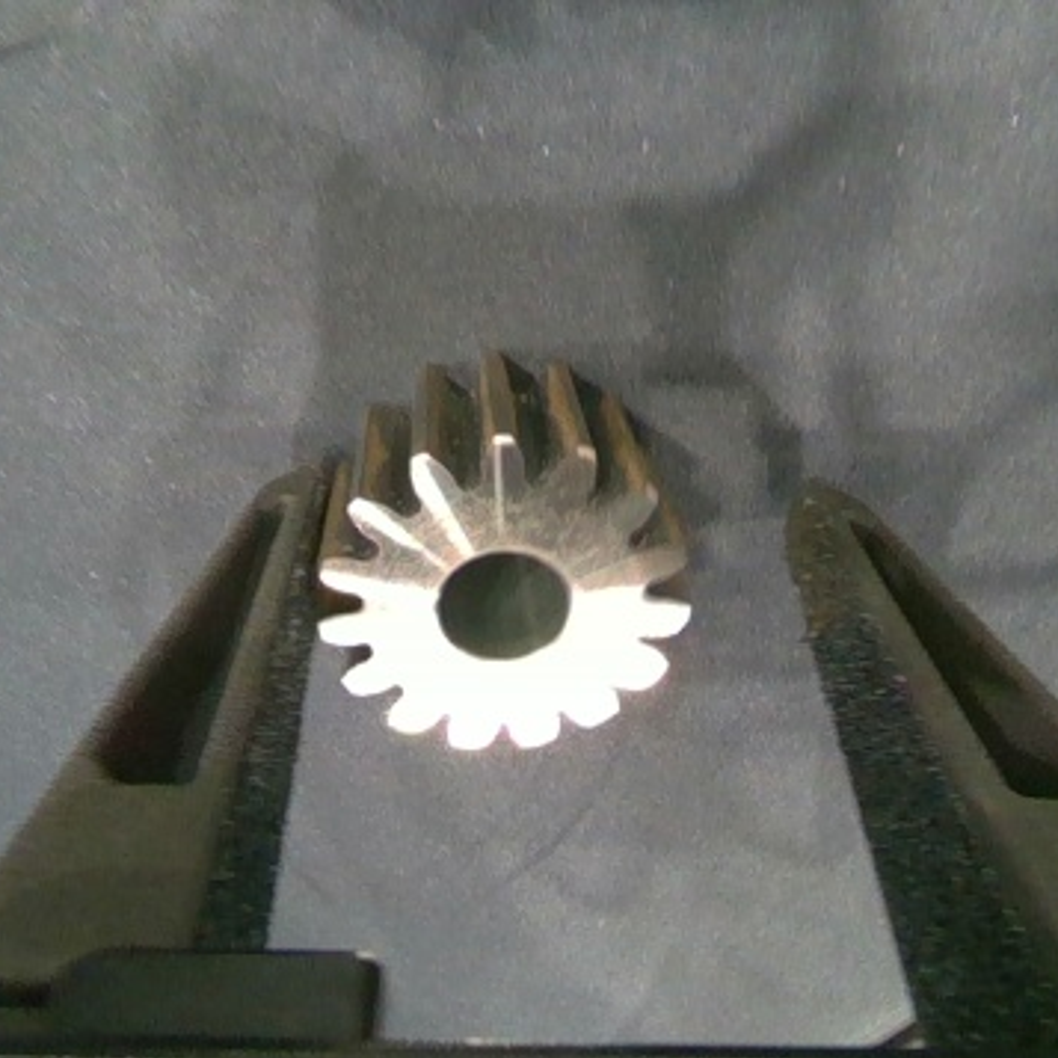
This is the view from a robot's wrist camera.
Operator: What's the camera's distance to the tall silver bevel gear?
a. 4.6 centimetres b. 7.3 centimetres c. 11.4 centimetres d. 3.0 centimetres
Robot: c
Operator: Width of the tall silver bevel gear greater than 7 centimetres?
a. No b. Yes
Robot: a
